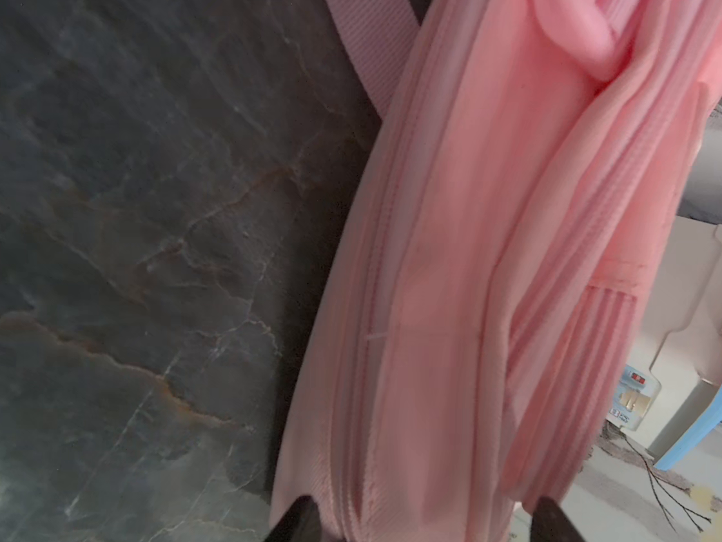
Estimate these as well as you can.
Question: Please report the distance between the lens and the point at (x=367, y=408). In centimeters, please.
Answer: 10.9 centimeters

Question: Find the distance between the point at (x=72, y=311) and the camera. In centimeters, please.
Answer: 9.7 centimeters

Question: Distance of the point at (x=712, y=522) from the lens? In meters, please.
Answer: 0.703 meters

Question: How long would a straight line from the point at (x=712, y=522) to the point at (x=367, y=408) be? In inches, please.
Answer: 37.6 inches

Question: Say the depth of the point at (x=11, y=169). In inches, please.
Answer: 3.2 inches

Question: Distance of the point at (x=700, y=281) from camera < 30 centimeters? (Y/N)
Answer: N

